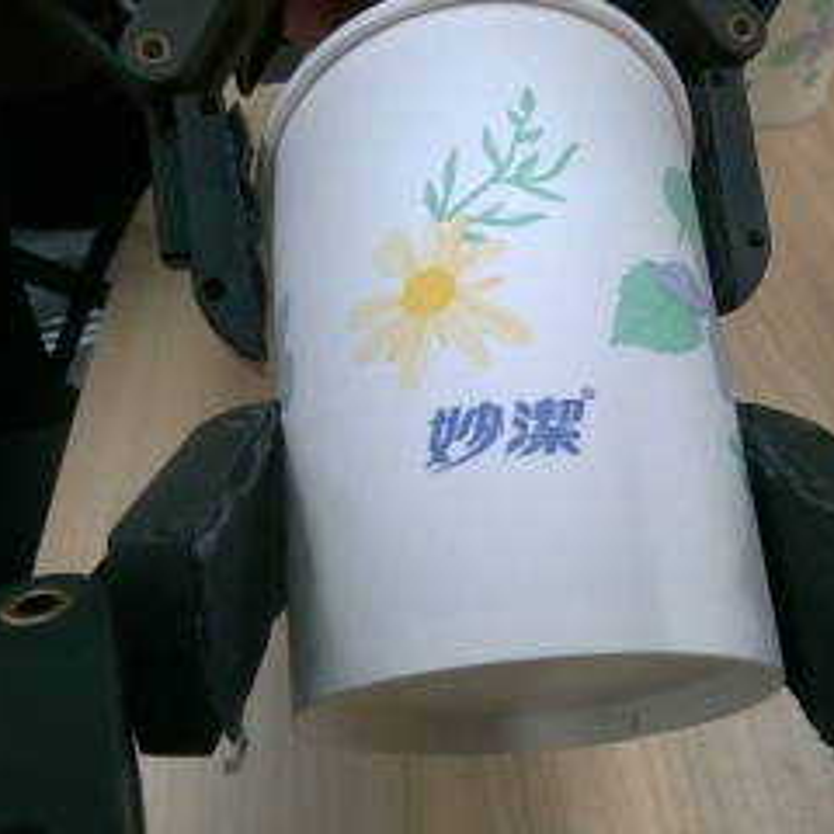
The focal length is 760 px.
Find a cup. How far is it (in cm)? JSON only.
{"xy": [512, 401], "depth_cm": 6.8}
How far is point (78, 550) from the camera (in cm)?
24.5
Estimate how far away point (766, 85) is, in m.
0.314
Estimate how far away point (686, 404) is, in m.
0.073
